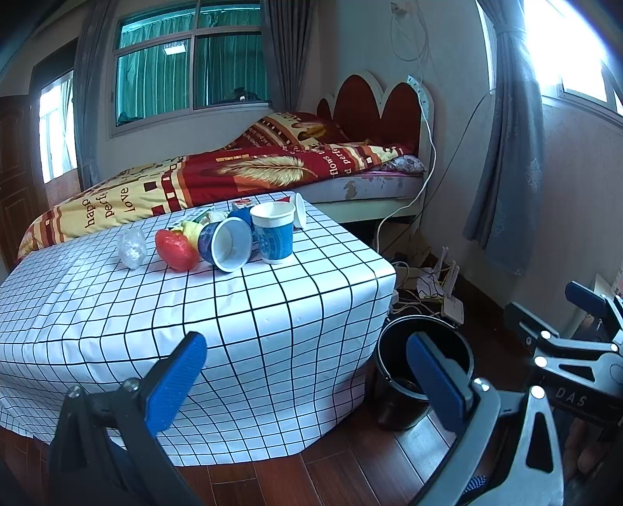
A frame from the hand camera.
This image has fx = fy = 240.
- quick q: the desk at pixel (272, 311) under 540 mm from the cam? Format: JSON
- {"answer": true}
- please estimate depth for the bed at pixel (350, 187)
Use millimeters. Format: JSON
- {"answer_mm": 907}
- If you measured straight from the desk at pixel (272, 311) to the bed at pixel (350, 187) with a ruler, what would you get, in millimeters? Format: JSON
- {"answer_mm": 751}
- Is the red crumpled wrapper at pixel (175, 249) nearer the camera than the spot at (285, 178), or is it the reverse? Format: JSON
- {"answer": "red crumpled wrapper at pixel (175, 249)"}
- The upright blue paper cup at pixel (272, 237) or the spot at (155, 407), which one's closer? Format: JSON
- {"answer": "spot at (155, 407)"}
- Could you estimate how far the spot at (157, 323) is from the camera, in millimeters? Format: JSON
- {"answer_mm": 262}
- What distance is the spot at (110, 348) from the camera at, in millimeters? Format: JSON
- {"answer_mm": 227}
